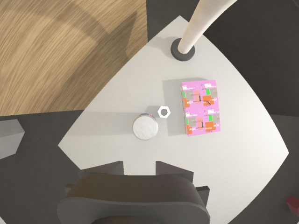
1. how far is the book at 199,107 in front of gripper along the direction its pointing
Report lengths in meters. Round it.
Roughly 0.34 m.
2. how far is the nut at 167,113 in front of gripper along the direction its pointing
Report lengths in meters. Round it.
Roughly 0.35 m.
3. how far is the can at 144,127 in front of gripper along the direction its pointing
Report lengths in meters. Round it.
Roughly 0.26 m.
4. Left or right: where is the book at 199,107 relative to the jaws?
Right.
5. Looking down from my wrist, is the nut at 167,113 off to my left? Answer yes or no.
No.
